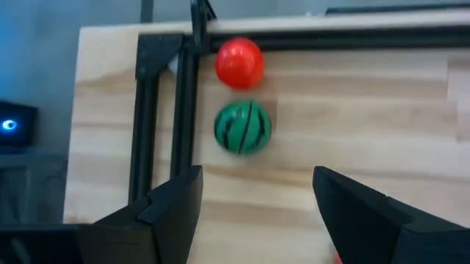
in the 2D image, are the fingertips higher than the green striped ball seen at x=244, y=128 no
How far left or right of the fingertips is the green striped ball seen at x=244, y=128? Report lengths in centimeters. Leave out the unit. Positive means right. -0.4
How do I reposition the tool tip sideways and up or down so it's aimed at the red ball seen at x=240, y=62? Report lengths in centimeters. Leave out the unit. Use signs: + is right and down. -0.7, -4.1
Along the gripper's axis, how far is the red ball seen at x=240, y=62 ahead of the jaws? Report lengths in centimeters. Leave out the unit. 16.7
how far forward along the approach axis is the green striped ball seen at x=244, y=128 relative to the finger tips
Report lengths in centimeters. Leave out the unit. 12.6
